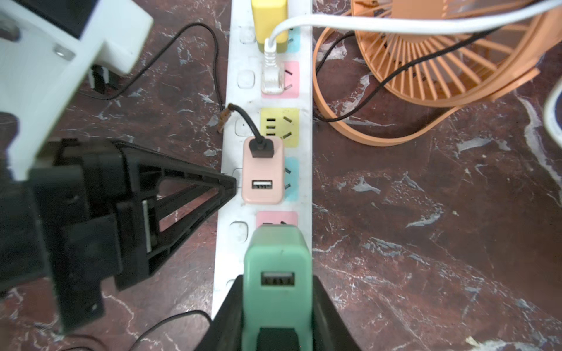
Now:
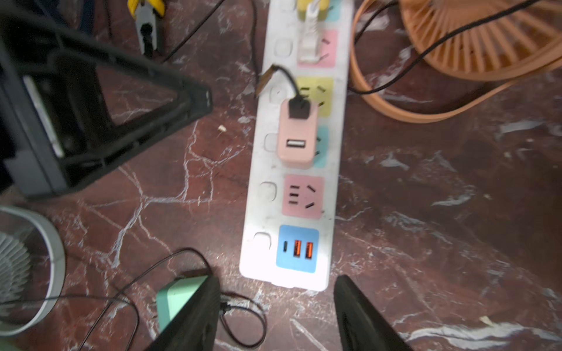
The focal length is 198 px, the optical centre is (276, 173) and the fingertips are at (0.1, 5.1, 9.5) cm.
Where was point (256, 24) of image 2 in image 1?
[218, 54]
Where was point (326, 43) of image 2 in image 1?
[289, 73]
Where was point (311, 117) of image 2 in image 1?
[276, 154]
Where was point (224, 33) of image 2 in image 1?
[185, 64]
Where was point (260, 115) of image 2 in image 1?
[226, 148]
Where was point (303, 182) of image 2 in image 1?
[275, 219]
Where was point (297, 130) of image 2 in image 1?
[263, 170]
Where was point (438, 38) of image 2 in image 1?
[393, 69]
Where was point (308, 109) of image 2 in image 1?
[272, 147]
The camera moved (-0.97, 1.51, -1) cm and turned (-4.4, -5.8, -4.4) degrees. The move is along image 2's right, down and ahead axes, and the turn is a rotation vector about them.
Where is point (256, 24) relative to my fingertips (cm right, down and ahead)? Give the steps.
In image 1: (218, 54)
Lens distortion: small
Without the rotation = (218, 54) rotated by (4.4, 5.8, 4.4) degrees = (247, 32)
Parallax in x = 247 − 256 = -9 px, too small to triangulate
Depth by eye ≈ 22.3 cm
Right of the camera ≈ -2.2 cm
Down from the camera ≈ -15.8 cm
From the fingertips = (right, down, depth) − fingertips = (-2.2, -15.8, 22.3) − (0.1, 5.1, 9.5) = (-2.3, -20.9, 12.8) cm
Is that point where the fingertips would close? no
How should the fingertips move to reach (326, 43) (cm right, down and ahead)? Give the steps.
In image 1: (289, 73)
Lens distortion: small, but non-square pixels can throw off triangulation
Depth by eye ≈ 17.9 cm
Right of the camera ≈ 4.6 cm
Down from the camera ≈ -11.0 cm
From the fingertips = (right, down, depth) − fingertips = (4.6, -11.0, 17.9) − (0.1, 5.1, 9.5) = (4.5, -16.1, 8.4) cm
Is that point where the fingertips would close? no
